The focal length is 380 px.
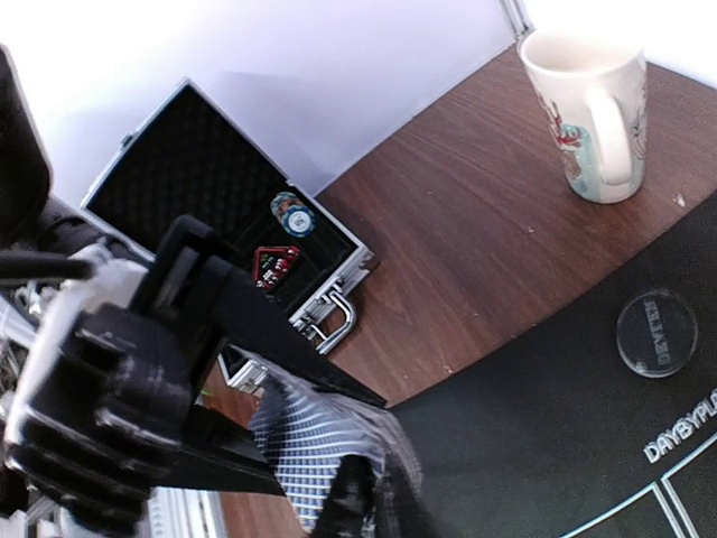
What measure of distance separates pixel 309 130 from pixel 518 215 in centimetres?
33.4

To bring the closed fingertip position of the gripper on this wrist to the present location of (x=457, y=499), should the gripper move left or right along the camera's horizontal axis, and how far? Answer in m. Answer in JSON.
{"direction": "right", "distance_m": 0.063}

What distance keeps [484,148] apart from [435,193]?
78 millimetres

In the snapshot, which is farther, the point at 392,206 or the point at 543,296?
the point at 392,206

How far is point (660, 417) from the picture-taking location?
0.589 feet

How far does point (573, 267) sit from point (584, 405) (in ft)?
0.366

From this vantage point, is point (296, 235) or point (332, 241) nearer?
point (332, 241)

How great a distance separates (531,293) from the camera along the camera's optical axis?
11.19 inches

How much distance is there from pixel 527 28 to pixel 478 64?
0.441 feet

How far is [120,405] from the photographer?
46mm

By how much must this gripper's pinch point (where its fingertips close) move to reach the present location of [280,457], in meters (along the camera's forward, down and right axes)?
(0.030, 0.013, -0.031)

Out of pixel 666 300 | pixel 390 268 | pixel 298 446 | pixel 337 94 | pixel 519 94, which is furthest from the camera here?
pixel 337 94

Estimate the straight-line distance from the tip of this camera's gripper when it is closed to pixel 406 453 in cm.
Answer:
1.7

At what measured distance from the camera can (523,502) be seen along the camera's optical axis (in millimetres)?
201

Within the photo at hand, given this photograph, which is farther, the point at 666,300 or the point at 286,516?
the point at 286,516

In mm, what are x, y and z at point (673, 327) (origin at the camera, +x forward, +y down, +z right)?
(196, 41, 209)

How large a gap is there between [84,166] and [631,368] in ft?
2.125

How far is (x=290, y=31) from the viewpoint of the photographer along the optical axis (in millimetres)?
434

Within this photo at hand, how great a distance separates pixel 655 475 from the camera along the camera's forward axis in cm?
16.2

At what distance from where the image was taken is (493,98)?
43.9 cm

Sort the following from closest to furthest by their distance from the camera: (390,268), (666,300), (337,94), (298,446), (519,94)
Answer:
(298,446)
(666,300)
(390,268)
(519,94)
(337,94)

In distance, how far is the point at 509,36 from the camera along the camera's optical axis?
1.766ft

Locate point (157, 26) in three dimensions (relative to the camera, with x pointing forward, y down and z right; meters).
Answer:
(0.362, -0.300, -0.258)

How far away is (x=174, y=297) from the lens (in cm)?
12.1

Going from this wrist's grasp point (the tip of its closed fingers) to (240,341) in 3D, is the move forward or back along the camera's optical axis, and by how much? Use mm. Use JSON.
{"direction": "forward", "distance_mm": 30}

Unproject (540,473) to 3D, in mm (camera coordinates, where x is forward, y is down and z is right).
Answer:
(206, 136, 116)

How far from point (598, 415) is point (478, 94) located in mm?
414
